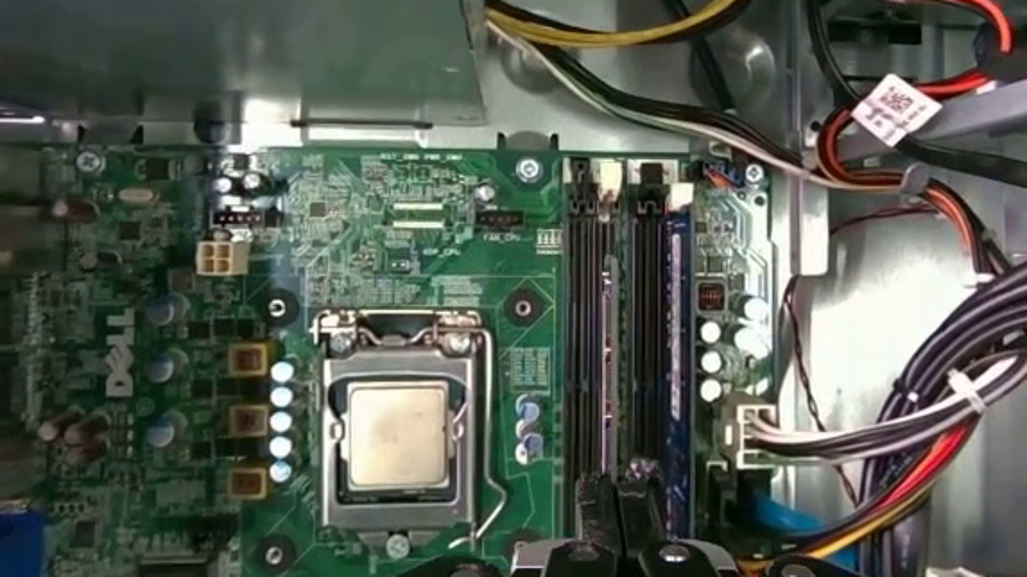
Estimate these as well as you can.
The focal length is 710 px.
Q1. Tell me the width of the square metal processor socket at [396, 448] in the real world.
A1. 1.2 inches.

